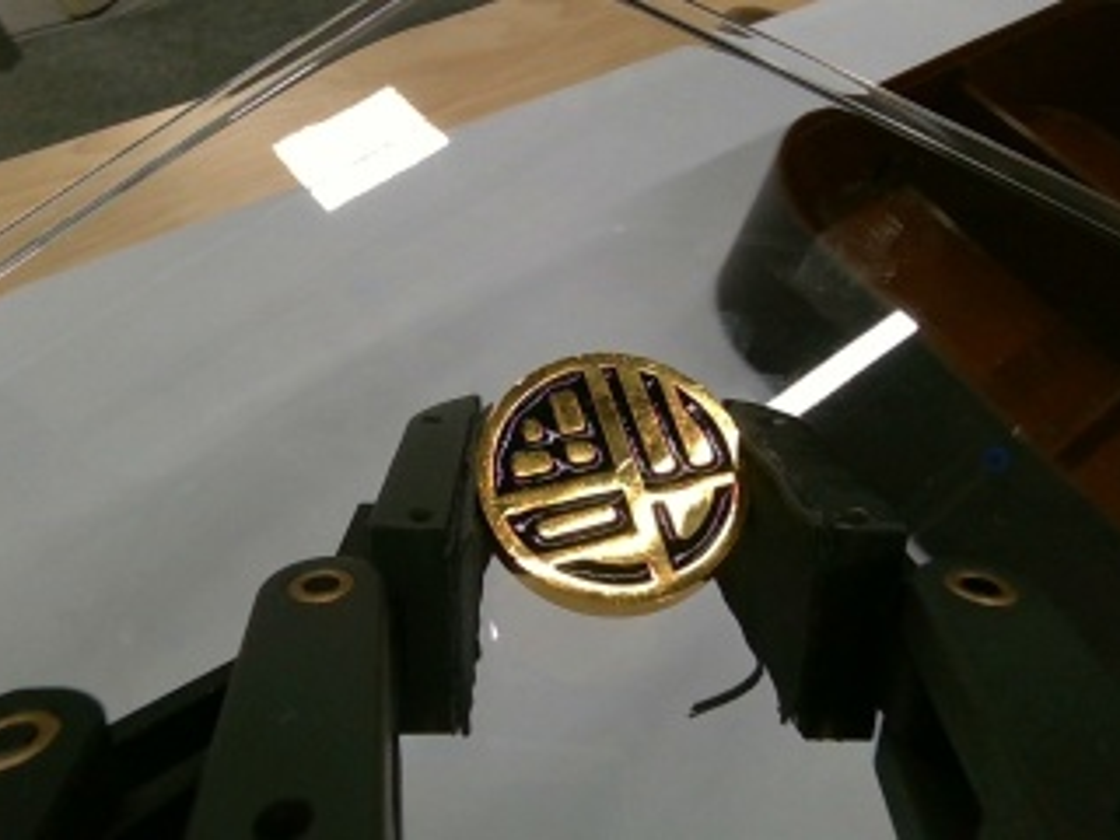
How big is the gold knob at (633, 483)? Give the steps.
Real size ≈ 3.0 cm
Opposite edges: (477, 483), (740, 483)
Size in pixels = 740 - 477 = 263 px
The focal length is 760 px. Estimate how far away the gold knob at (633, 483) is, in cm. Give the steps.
Depth = focal length * real size / size in pixels = 760 * 3.0 / 263 = 8.7 cm
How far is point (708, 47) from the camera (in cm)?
38.5
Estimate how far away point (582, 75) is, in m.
0.37
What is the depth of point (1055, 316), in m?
0.30
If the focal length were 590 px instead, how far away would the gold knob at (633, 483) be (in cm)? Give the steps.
Depth = focal length * real size / size in pixels = 590 * 3.0 / 263 = 6.7 cm
